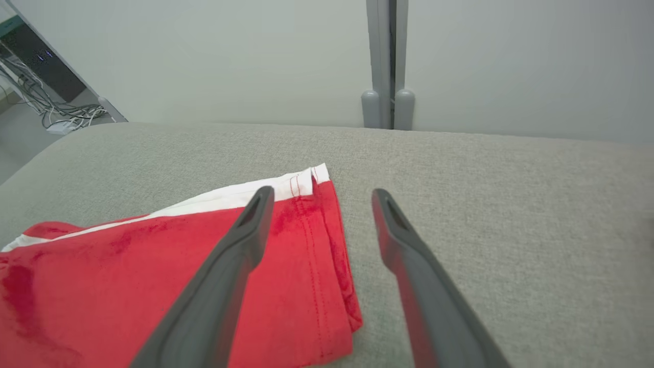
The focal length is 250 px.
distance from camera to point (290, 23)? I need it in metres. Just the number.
0.456
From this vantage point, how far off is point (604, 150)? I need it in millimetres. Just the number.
217
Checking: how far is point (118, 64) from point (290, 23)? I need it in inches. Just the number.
22.6
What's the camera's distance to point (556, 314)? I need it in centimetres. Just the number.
13.7
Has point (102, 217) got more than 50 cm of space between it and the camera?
No
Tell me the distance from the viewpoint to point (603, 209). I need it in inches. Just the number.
6.8
